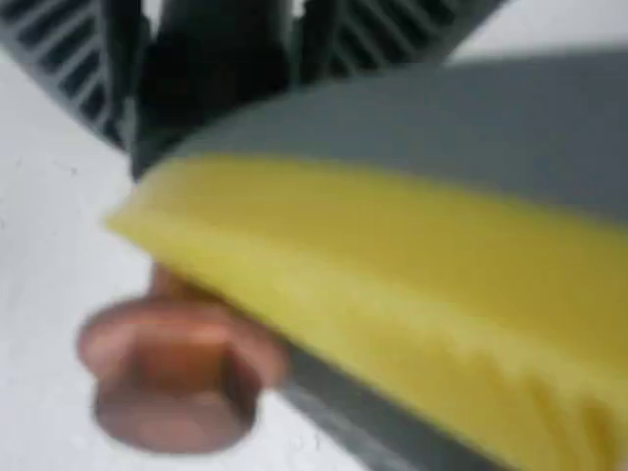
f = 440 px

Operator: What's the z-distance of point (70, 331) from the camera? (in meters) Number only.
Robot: 0.229
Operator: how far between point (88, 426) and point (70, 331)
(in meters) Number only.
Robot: 0.052
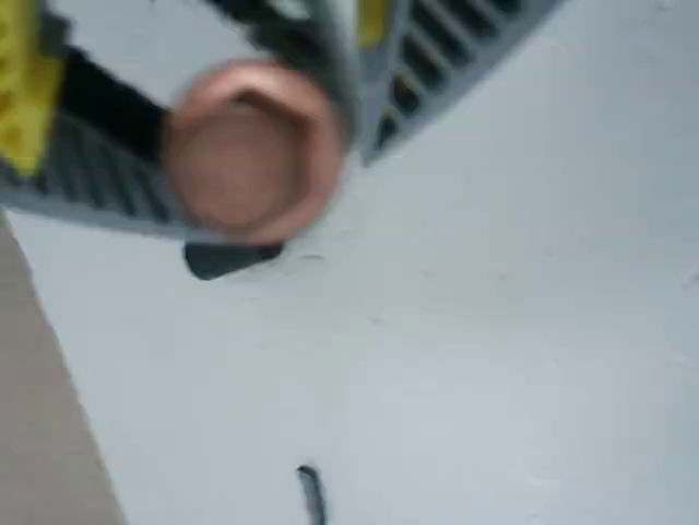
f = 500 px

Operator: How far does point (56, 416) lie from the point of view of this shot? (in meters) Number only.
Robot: 0.215
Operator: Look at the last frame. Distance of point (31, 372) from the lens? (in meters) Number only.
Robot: 0.220
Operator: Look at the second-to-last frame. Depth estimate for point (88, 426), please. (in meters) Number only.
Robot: 0.200
